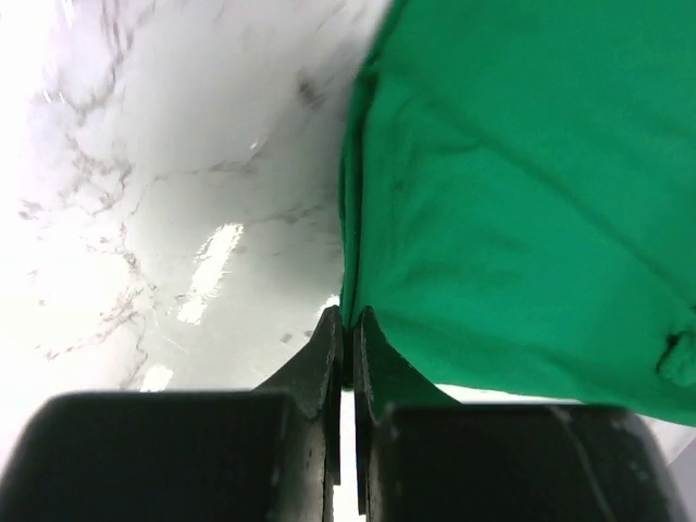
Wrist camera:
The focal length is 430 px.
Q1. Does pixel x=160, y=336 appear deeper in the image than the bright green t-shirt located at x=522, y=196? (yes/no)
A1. No

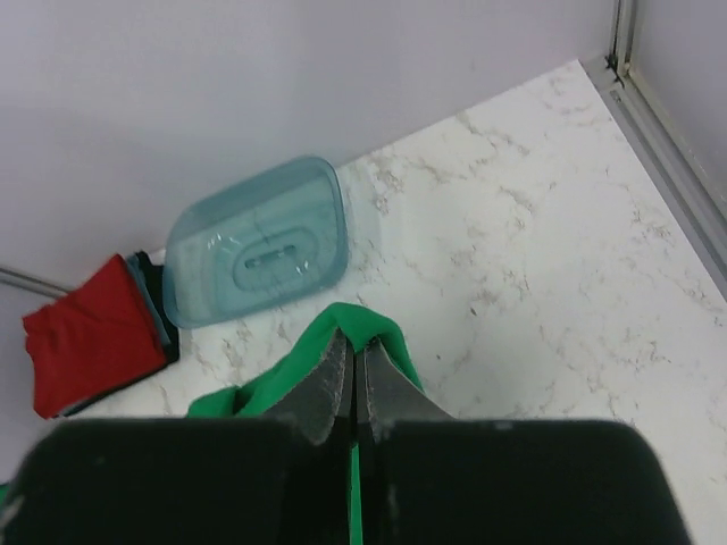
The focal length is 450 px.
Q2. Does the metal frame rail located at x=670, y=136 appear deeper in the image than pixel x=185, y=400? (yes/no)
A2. No

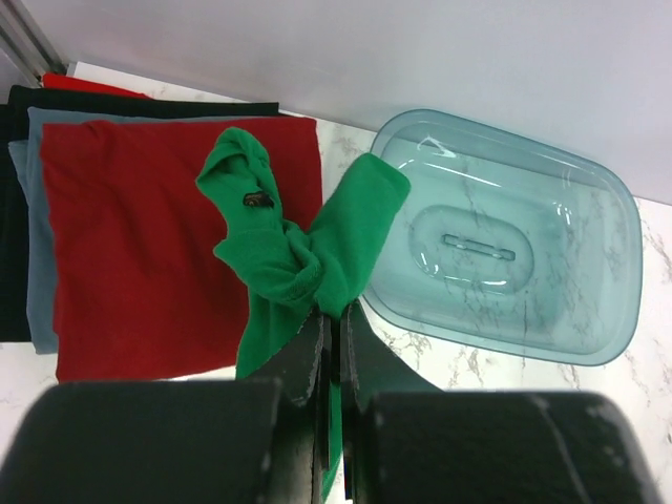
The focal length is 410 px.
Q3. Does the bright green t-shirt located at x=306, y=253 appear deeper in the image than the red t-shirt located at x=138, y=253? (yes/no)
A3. No

